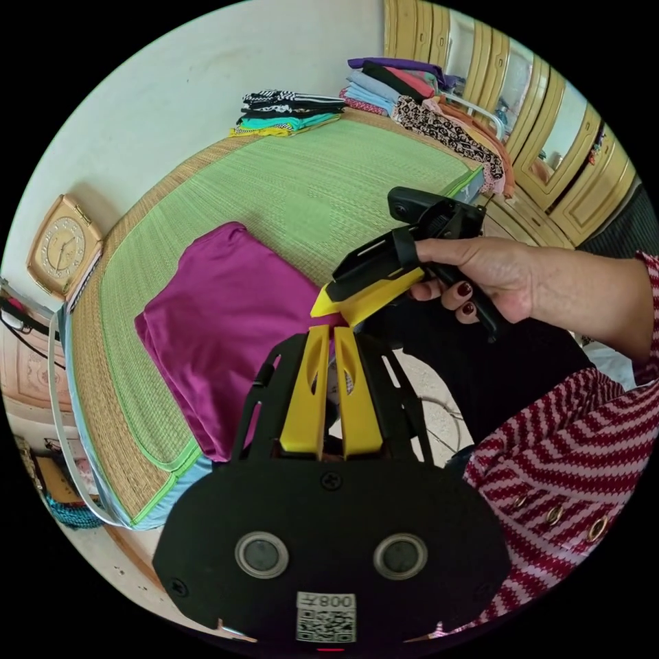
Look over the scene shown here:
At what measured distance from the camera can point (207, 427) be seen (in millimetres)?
254

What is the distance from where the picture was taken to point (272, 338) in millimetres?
308

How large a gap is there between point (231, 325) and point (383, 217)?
412mm

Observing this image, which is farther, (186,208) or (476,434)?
(186,208)

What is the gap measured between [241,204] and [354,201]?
334 millimetres

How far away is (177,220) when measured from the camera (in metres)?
0.475

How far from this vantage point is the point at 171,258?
424mm

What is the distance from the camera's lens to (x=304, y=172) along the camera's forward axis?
0.489m

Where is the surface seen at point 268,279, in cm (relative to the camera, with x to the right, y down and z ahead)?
(-12.2, -10.7, 34.6)

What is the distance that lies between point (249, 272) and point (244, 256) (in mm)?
50

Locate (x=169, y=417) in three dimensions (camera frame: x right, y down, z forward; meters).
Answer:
(-0.336, 0.168, 0.290)

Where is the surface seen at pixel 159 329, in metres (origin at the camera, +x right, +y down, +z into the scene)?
(-0.365, -0.015, 0.307)

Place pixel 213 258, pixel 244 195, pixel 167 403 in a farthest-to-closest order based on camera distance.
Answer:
1. pixel 244 195
2. pixel 213 258
3. pixel 167 403

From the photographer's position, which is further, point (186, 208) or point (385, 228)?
point (186, 208)

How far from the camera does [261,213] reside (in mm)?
436

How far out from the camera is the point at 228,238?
1.250 feet

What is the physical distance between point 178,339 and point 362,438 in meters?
0.394

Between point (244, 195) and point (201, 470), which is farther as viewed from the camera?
point (244, 195)

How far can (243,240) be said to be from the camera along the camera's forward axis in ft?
1.247

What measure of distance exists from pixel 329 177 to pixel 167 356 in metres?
0.633

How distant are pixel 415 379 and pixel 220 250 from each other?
1.028m

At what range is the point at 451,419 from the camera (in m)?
0.934

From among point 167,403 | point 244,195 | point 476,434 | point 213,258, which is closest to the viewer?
point 476,434
